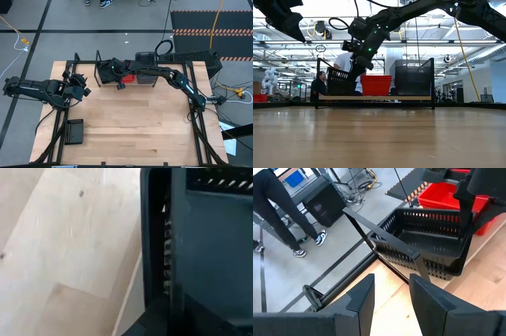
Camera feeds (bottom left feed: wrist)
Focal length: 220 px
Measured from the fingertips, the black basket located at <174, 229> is 0.041 metres away.
